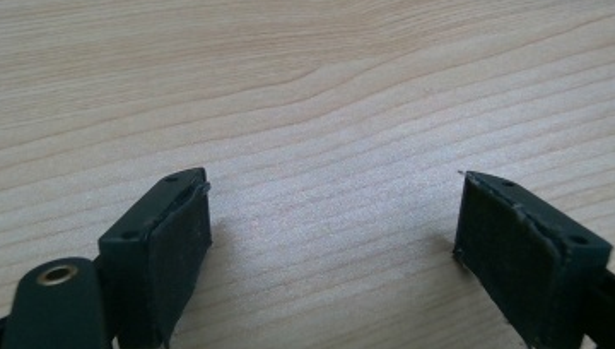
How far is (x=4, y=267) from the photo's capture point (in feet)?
0.328

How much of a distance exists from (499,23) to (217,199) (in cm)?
13.6

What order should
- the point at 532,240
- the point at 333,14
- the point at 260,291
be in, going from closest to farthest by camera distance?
the point at 532,240, the point at 260,291, the point at 333,14

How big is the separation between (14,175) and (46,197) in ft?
0.047

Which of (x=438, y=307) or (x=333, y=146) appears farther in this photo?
(x=333, y=146)

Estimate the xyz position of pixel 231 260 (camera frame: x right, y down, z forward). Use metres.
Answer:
(-0.022, 0.025, 0.105)

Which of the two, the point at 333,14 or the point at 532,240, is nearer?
the point at 532,240

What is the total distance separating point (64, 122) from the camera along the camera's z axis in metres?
0.123

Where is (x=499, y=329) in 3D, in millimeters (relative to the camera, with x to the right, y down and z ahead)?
(52, 42, 101)

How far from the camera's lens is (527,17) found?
6.24 inches

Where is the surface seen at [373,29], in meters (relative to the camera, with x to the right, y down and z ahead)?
(0.027, -0.059, 0.151)

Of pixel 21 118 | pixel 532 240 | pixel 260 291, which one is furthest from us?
pixel 21 118

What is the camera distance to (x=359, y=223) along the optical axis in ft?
0.368

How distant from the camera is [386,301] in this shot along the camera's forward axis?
4.04 inches

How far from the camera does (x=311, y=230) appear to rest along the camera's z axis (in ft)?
0.362

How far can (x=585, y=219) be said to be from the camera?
0.118m

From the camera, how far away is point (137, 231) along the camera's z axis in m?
0.063

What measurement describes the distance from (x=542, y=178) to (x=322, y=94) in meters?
0.079

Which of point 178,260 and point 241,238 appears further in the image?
point 241,238

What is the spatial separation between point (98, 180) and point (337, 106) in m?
0.082

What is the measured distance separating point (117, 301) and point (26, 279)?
0.014m

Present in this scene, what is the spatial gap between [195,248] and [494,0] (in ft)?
0.535

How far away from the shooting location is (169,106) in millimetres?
128
